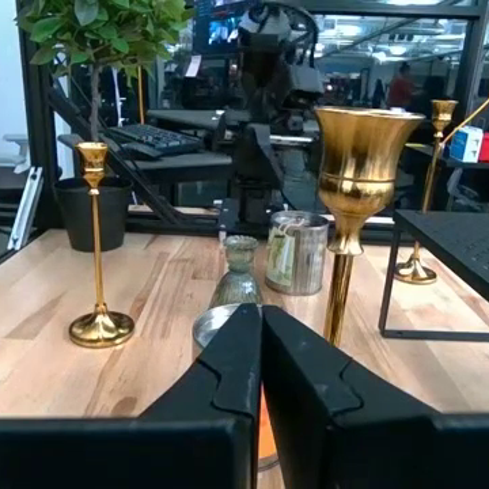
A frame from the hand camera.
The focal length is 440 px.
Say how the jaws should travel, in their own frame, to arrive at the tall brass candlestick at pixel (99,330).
Left: 14.0 cm, then down: 18.4 cm, then forward: 29.5 cm.

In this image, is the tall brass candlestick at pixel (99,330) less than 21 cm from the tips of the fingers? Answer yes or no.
No.

